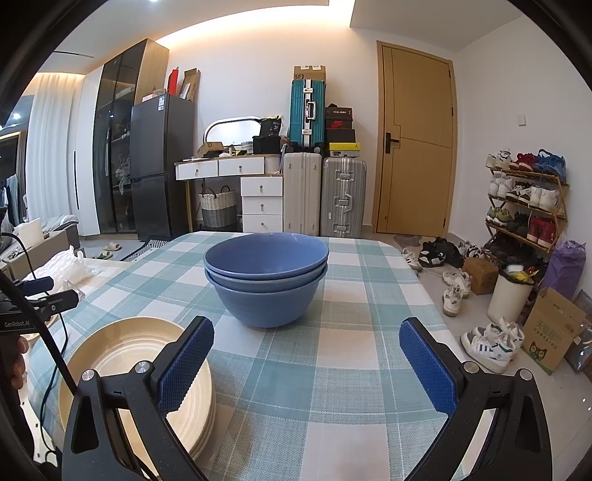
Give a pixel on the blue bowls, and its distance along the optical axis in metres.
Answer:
266,284, 0.2 metres
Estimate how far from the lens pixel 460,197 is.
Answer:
Approx. 2.0 metres.
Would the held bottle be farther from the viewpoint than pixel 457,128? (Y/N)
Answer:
Can't see any held bottle.
